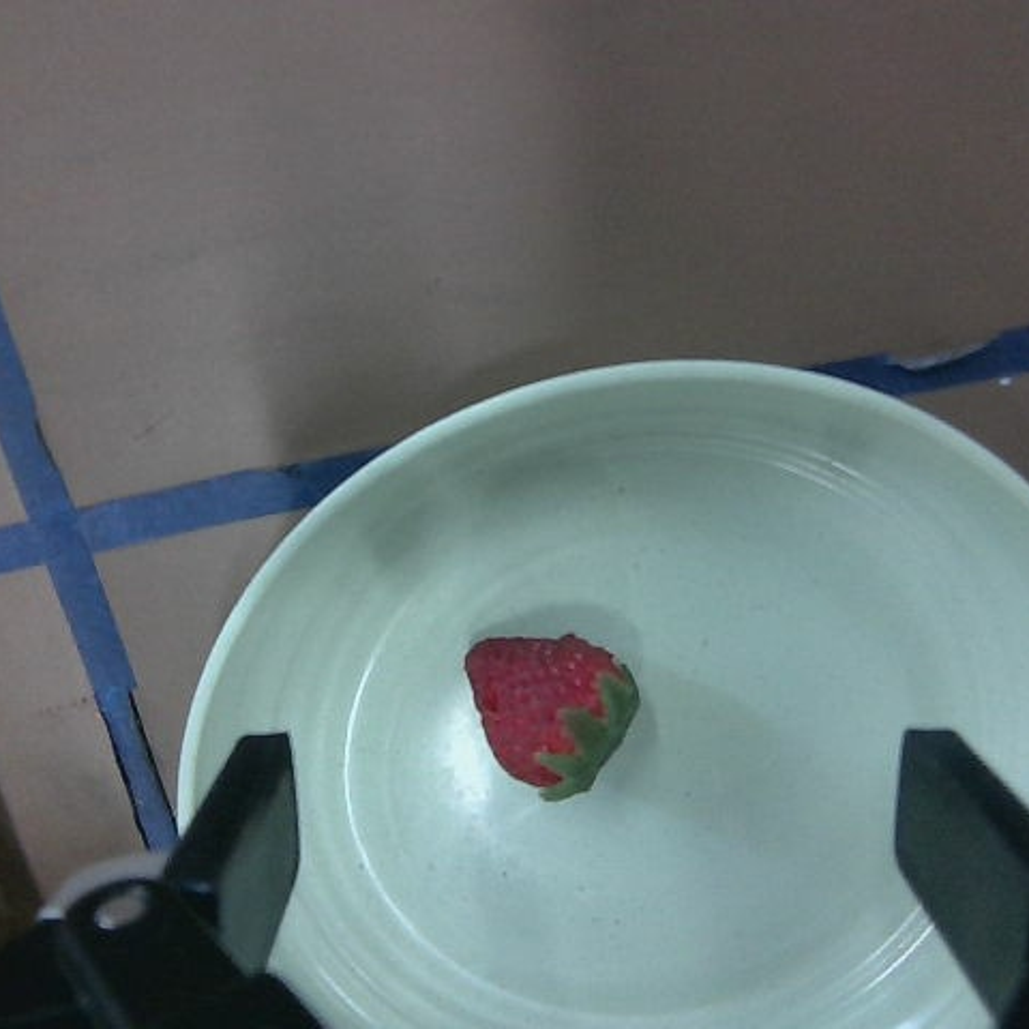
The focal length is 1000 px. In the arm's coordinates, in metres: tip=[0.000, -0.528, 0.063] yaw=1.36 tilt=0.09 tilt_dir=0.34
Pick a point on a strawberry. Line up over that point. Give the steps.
Strawberry: at (556, 702)
Going straight down, the gripper lands at: (576, 655)
Offset right in the picture ≈ -0.005 m
Offset up in the picture ≈ -0.007 m
Picture right, in the arm's axes = (cos(yaw), sin(yaw)) = (cos(1.36), sin(1.36)) = (0.209, 0.978)
Picture up, in the arm's axes = (-sin(yaw), cos(yaw)) = (-0.978, 0.209)
Move = offset right × picture right + offset up × picture up = -0.005 × (0.209, 0.978) + (-0.007) × (-0.978, 0.209) = (0.006, -0.006) m
New position = tip + move = (0.000, -0.528) + (0.006, -0.006) = (0.006, -0.534) m
Distance to move = √(0.006² + (-0.006)²) = 0.008 m
Already lined up (within 0.02 m)? 0.008 < 0.02, so yes
